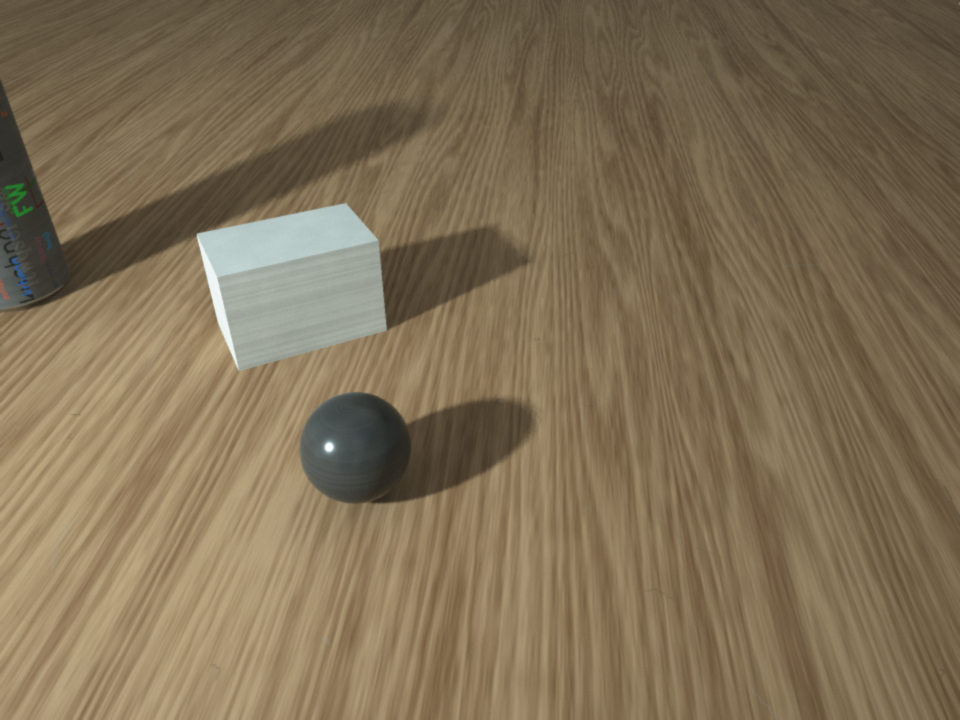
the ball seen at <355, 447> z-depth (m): 0.256
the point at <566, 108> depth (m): 0.642
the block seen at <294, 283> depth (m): 0.336
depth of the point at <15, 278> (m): 0.377
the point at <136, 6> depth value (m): 0.972
